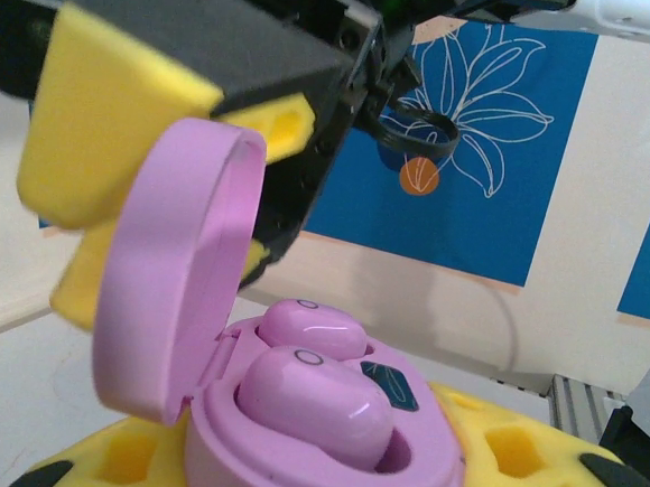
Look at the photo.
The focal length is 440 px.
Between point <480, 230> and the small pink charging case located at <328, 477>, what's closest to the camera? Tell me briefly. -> The small pink charging case located at <328, 477>, it seems.
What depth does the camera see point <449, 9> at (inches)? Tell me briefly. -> Depth: 7.3 inches.
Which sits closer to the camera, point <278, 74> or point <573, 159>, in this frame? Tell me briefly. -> Point <278, 74>, by the look of it.
